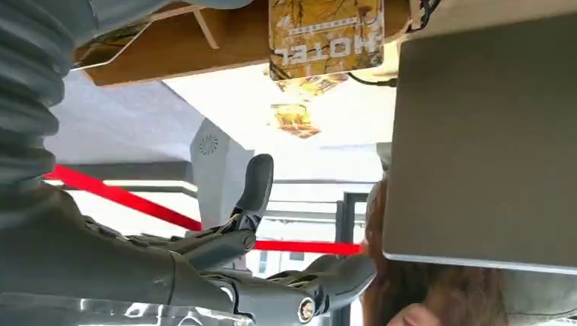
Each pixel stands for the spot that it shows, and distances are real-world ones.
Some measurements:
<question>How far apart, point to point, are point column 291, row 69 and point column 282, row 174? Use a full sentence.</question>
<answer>From point column 291, row 69 to point column 282, row 174 it is 344.7 cm.</answer>
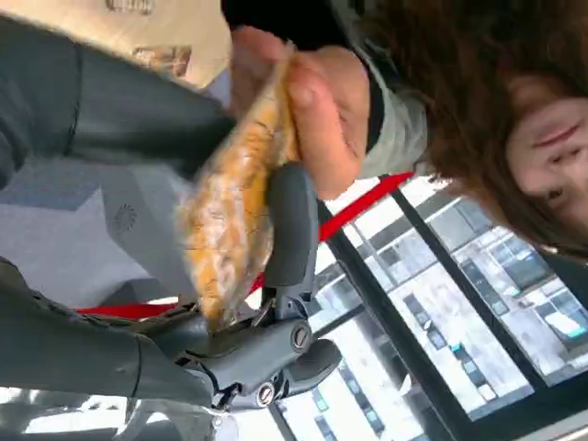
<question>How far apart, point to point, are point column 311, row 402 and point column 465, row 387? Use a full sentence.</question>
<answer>From point column 311, row 402 to point column 465, row 387 it is 131.9 cm.</answer>
